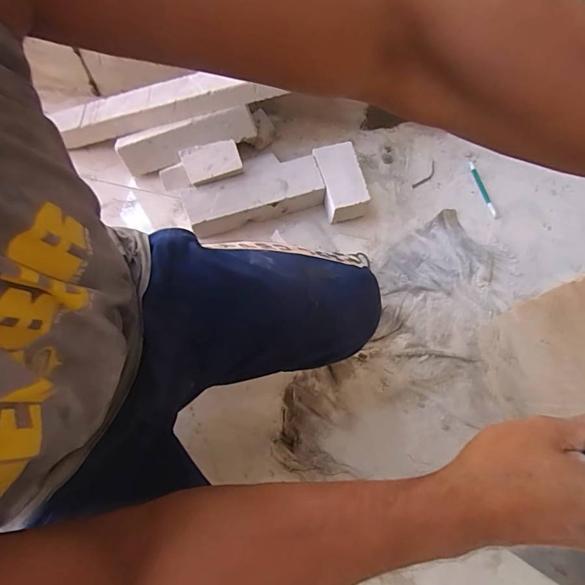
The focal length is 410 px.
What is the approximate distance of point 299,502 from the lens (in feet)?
0.932

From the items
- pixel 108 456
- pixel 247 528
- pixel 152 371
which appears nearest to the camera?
pixel 247 528

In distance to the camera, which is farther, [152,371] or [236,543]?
[152,371]

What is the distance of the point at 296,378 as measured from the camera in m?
0.810

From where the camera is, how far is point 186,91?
2.783 feet

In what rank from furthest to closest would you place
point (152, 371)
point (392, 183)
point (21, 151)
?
point (392, 183) → point (152, 371) → point (21, 151)

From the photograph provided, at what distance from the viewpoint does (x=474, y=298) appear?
87.5 centimetres

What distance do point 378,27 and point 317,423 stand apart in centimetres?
69.8

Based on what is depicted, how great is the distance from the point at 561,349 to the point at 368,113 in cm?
67.0

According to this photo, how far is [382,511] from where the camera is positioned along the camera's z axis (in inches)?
10.29

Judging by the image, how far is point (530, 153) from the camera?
267 mm

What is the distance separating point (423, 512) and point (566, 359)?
396mm

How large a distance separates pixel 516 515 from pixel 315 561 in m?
0.126

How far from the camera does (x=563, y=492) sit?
24.5cm

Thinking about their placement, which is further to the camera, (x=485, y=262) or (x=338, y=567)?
(x=485, y=262)

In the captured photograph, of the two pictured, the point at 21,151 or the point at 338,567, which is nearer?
the point at 21,151

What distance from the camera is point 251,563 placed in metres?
0.272

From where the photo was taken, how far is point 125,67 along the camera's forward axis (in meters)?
0.981

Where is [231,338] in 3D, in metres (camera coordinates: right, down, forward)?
(-0.086, 0.065, 0.588)

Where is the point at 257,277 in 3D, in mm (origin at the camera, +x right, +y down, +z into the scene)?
(-49, -20, 579)

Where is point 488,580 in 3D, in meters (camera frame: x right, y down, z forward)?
(0.335, 0.492, 0.708)

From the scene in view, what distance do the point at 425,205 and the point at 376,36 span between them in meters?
0.786

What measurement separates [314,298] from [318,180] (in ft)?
1.277
